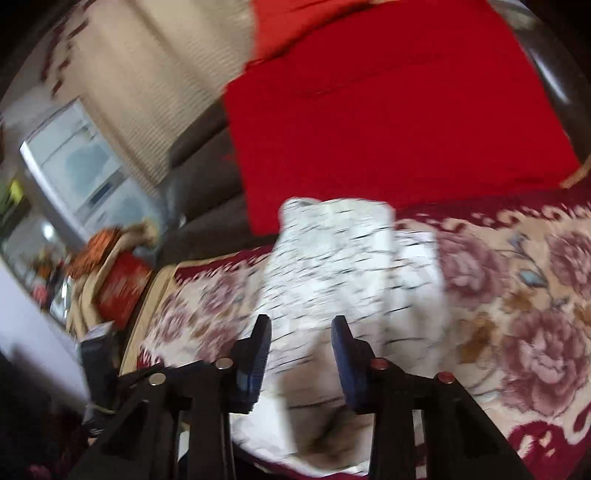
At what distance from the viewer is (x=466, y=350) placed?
182 millimetres

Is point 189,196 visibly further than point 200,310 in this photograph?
Yes

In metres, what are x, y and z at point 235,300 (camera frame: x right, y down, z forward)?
(-0.138, 0.086, 0.472)

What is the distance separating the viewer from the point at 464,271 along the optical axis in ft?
0.80

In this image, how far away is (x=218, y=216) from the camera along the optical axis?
0.69 metres

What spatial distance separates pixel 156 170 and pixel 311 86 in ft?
3.39

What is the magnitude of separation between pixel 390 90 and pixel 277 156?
0.32m

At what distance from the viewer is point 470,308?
0.21 metres

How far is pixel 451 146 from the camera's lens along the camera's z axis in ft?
1.07

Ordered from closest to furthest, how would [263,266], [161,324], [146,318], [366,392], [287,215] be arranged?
1. [366,392]
2. [287,215]
3. [263,266]
4. [161,324]
5. [146,318]

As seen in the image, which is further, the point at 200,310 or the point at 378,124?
the point at 200,310

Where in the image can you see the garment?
[344, 266]

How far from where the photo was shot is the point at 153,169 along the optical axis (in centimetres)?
102.2

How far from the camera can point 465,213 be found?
31.2cm

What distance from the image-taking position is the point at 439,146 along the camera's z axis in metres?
0.34

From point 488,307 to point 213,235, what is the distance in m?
0.74

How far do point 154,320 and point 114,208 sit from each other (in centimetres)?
75.2

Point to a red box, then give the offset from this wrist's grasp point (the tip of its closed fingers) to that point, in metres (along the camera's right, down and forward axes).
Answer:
(122, 288), offset (-0.687, 0.071, 0.552)

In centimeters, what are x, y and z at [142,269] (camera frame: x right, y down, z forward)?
(-64.6, 3.7, 77.5)
